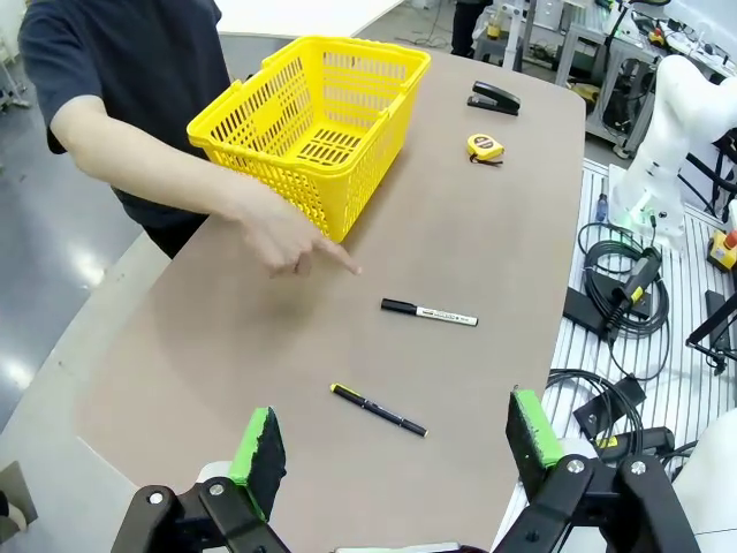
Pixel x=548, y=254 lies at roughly 0.637 m from the camera.
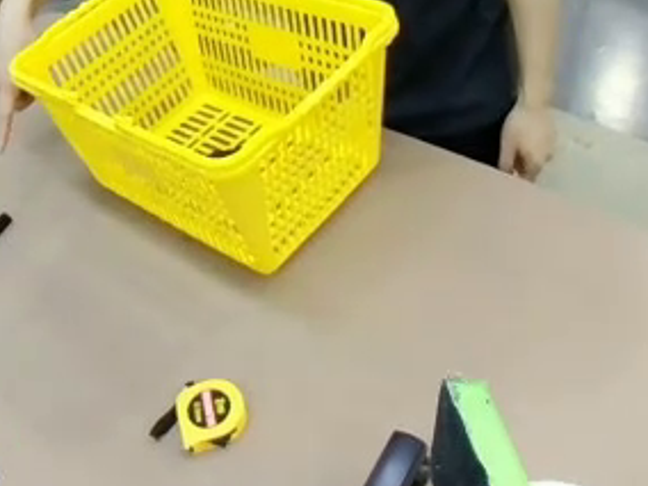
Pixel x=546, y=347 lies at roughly 0.709 m from the camera.
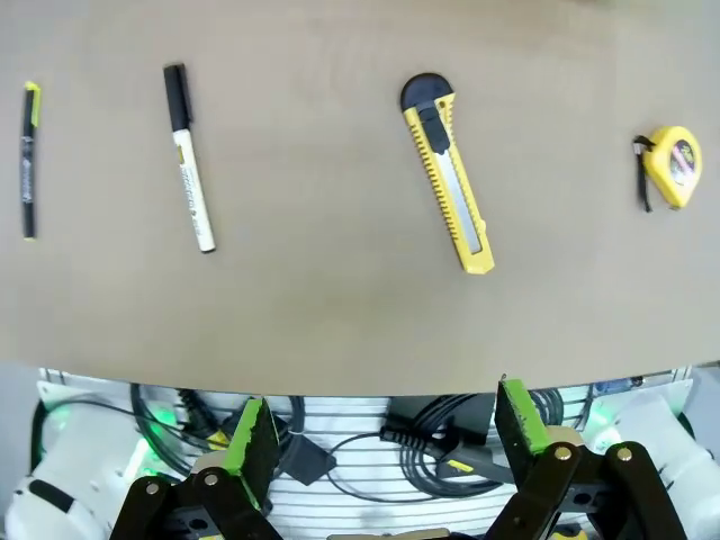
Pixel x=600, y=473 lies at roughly 0.082 m from the camera.
